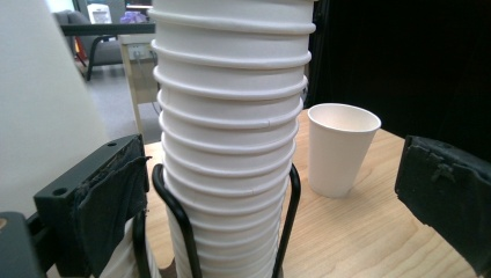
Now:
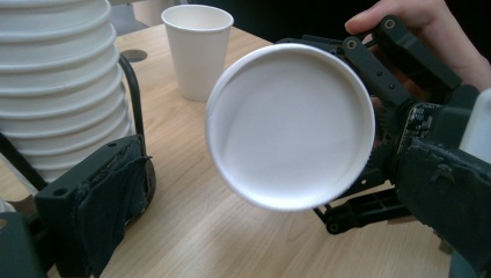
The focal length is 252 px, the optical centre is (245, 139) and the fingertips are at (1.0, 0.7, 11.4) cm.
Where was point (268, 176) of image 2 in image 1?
out of view
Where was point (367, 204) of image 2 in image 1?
out of view
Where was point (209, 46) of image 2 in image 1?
[350, 147]
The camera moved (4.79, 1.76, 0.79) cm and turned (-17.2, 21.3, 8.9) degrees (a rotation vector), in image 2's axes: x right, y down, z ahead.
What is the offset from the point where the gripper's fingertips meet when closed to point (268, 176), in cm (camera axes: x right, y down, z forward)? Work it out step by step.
Same point in image 1: out of view, so can't triangulate
Estimated depth ≈ 9.6 cm
Right of the camera = (x − centre x) × depth ÷ focal length = (268 − 245) × 9.6 ÷ 252 = 0.9 cm
Down from the camera = (y − centre y) × depth ÷ focal length = (176 − 139) × 9.6 ÷ 252 = 1.4 cm
Offset = (right, down, depth) − fingertips = (0.9, 1.4, 9.6) − (1.0, 0.7, 11.4) = (-0.1, 0.7, -1.8) cm
Between the fingers? yes
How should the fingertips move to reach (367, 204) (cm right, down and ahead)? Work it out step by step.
Same point in image 1: out of view, so can't triangulate
Estimated depth ≈ 15.2 cm
Right of the camera = (x − centre x) × depth ÷ focal length = (367 − 245) × 15.2 ÷ 252 = 7.4 cm
Down from the camera = (y − centre y) × depth ÷ focal length = (204 − 139) × 15.2 ÷ 252 = 3.9 cm
Offset = (right, down, depth) − fingertips = (7.4, 3.9, 15.2) − (1.0, 0.7, 11.4) = (6.4, 3.2, 3.8) cm
Between the fingers? no
